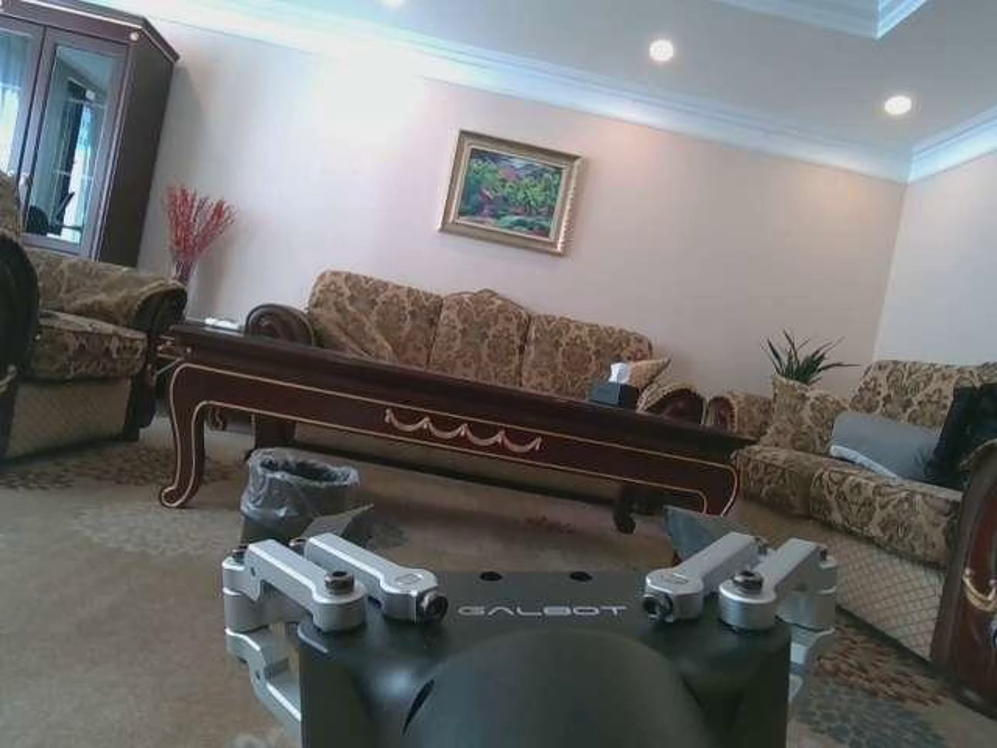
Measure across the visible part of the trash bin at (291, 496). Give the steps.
True size ≈ 23.3 cm
Endpoints: (242, 496), (355, 496)
Size in the image = 355 - 242 = 113 px
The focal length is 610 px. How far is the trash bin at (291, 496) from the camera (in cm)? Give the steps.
Distance from the camera = focal length · true size / size in the image = 610 · 23.3 / 113 = 125.8 cm
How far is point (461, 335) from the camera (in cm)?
356.4
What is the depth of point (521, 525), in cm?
231.2
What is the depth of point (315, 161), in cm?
379.2
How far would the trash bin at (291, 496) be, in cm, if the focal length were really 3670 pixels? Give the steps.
Distance from the camera = focal length · true size / size in the image = 3670 · 23.3 / 113 = 756.7 cm
